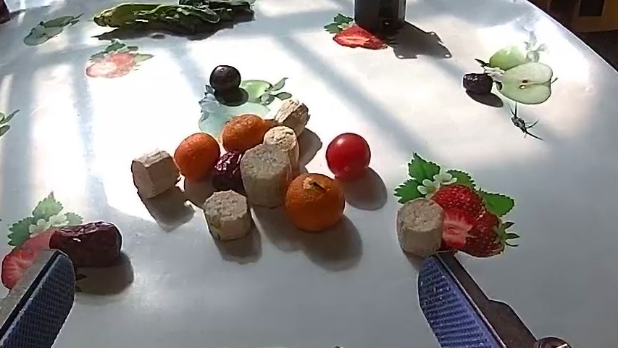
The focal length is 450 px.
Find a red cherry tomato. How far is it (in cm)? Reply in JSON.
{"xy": [348, 154], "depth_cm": 27.2}
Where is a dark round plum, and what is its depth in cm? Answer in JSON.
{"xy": [225, 78], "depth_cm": 37.4}
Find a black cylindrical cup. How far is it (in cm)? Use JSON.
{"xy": [380, 1], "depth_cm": 42.9}
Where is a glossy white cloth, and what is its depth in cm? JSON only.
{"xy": [579, 135], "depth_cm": 27.6}
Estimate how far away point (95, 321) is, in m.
0.217
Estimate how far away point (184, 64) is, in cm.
43.2
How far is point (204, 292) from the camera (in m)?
0.229
